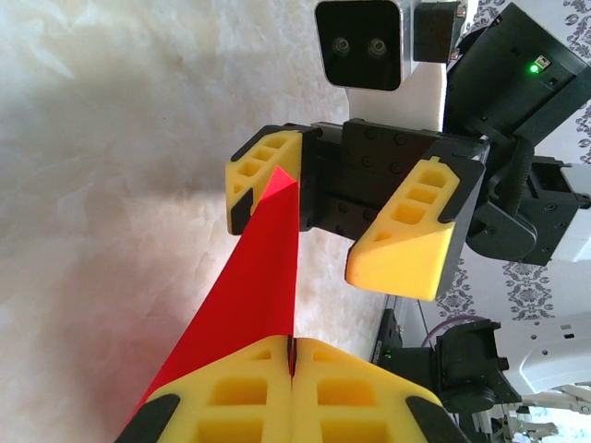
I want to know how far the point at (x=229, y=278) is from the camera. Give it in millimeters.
130mm
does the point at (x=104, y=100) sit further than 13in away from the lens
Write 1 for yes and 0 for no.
0
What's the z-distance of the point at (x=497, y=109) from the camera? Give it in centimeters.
21.5cm
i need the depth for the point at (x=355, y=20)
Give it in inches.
6.1in
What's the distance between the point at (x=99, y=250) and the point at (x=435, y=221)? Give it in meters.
0.143m
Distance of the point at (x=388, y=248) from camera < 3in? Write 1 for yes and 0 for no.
0
